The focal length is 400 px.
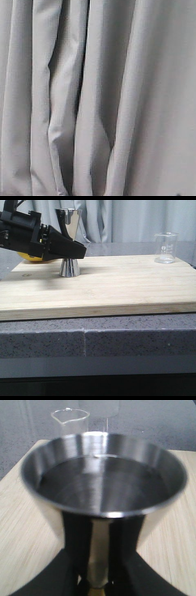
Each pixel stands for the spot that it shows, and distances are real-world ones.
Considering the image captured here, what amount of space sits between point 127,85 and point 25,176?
265 millimetres

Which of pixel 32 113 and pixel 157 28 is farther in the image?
pixel 32 113

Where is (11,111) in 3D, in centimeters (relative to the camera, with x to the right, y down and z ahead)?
(-15.4, 2.4, 70.3)

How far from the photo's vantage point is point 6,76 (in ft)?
2.304

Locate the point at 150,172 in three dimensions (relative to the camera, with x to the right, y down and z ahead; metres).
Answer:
(0.090, 0.128, 0.682)

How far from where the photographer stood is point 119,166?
0.661m

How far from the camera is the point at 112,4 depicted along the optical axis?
25.39 inches

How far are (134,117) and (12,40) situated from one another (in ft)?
0.818

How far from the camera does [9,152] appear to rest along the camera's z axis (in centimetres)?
71.7

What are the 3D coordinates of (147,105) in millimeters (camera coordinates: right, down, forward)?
(84, 13, 671)

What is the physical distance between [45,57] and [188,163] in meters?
0.294

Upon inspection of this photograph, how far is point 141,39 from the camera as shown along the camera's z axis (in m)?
0.631

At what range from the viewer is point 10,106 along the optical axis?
701 millimetres

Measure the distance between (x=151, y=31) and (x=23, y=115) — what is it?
0.889ft

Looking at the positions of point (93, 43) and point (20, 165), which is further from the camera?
point (20, 165)

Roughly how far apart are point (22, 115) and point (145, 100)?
0.223 m

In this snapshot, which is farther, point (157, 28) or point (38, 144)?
point (38, 144)

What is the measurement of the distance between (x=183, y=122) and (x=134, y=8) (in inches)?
7.80

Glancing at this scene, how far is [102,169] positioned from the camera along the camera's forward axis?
0.685 m

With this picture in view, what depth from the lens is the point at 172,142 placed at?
66.6cm

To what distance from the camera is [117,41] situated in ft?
2.182
